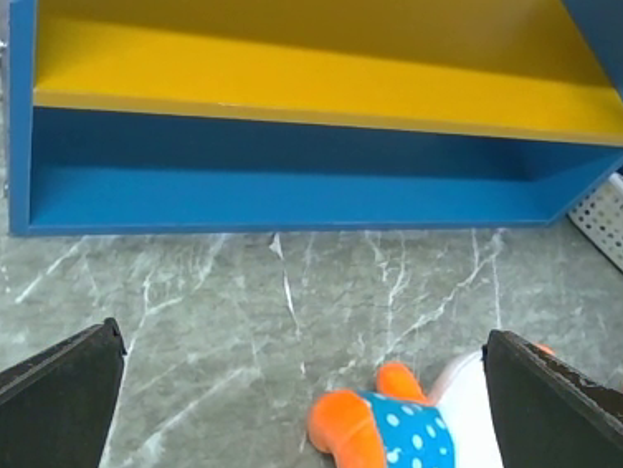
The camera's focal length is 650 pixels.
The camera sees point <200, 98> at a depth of thirty-nine centimetres.
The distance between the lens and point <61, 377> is twelve centimetres.
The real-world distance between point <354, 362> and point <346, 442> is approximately eleven centimetres.
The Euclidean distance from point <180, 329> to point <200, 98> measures seventeen centimetres.
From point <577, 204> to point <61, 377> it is sixty-one centimetres.
